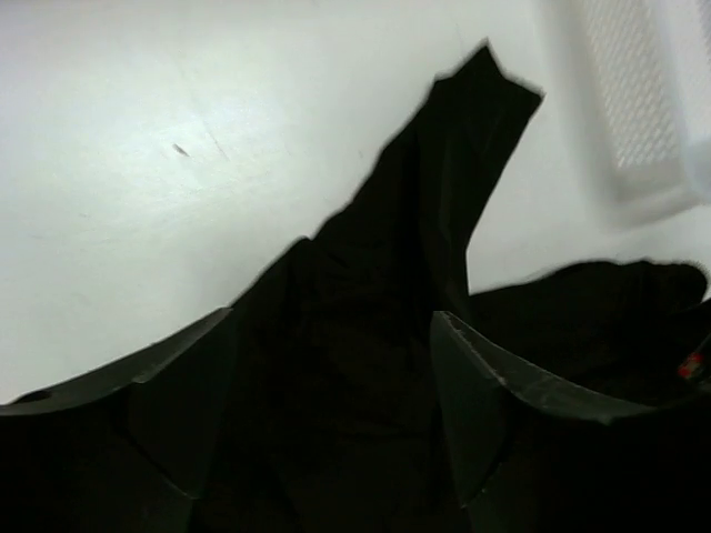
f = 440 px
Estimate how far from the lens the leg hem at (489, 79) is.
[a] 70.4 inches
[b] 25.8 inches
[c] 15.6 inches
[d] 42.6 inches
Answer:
c
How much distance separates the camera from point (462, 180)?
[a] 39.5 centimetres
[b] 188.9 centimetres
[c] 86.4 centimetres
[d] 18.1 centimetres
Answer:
a
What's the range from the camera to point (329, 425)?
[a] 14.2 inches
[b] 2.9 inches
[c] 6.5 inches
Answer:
a
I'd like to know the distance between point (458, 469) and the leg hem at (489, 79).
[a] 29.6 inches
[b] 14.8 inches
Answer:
b
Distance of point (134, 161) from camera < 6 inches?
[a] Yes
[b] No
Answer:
b
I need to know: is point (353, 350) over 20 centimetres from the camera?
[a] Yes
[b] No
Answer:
a
